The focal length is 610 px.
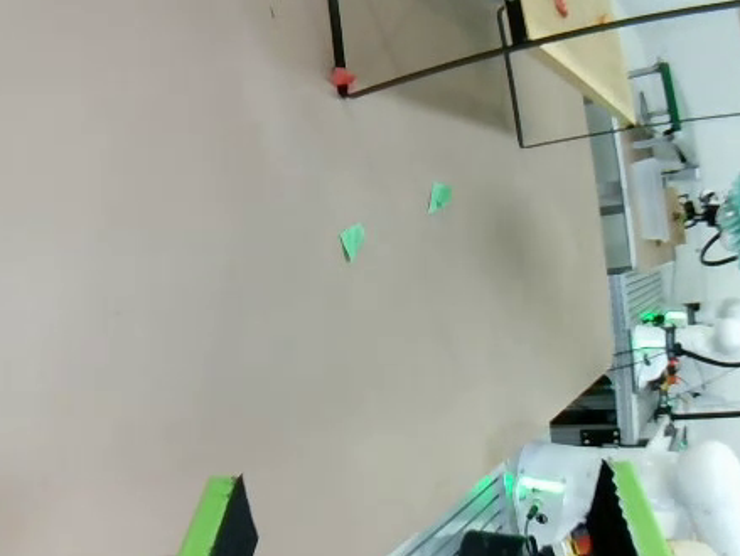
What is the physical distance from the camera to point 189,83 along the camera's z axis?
0.352 meters

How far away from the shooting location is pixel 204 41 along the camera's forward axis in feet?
1.192

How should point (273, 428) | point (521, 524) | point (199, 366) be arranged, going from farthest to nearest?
point (521, 524)
point (273, 428)
point (199, 366)

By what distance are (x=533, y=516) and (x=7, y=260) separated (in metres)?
0.957

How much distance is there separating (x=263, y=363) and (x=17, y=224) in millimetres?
180

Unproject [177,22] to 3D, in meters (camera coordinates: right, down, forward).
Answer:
(-0.119, -0.159, 0.344)

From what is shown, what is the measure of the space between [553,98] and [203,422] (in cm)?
83.7

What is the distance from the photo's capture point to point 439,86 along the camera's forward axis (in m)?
0.620

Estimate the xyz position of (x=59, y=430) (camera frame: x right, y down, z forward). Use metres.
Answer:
(-0.150, 0.071, 0.262)

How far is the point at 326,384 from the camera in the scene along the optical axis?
429 millimetres

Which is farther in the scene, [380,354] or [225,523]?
[380,354]

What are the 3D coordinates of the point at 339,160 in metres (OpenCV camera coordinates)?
(-0.023, -0.091, 0.468)

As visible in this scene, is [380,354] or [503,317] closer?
[380,354]

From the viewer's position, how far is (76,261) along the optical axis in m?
0.281

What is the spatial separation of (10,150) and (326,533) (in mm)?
323

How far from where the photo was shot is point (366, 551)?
1.462 ft

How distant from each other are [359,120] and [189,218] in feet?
0.666

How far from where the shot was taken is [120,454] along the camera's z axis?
11.34 inches

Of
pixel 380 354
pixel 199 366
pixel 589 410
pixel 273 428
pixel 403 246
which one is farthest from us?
pixel 589 410

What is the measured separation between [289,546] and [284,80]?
1.066 ft

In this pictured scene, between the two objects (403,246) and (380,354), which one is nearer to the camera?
(380,354)

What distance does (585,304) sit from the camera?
1.001 metres

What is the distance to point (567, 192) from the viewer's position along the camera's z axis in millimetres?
965
